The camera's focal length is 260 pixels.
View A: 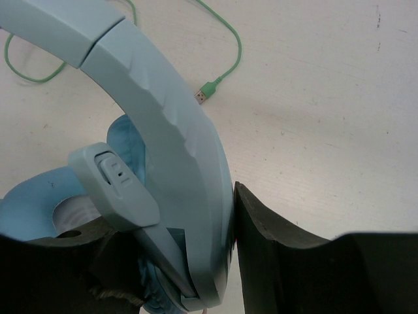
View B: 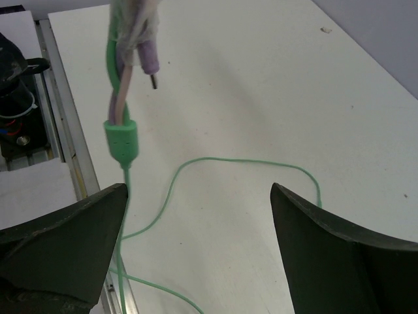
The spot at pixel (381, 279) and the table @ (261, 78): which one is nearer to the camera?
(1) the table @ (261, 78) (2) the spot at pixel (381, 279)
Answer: (2)
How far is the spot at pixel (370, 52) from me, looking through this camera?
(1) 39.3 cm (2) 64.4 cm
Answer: (2)
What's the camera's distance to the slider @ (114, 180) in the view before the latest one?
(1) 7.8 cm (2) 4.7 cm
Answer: (1)
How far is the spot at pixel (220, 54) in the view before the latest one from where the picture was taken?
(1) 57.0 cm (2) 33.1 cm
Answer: (2)
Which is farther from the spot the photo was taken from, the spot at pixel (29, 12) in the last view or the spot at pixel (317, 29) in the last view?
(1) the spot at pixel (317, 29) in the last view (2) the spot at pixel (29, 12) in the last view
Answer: (1)
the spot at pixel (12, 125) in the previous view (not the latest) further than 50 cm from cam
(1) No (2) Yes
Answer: (1)
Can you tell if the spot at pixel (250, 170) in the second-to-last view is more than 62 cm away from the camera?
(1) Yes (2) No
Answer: (2)
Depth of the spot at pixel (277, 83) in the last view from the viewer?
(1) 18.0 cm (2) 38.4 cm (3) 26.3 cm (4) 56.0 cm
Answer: (4)
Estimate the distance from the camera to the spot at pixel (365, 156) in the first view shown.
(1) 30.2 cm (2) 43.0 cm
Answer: (1)
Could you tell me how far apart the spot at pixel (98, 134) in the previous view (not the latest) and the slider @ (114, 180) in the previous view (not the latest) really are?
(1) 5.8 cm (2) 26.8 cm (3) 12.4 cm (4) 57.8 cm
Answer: (2)
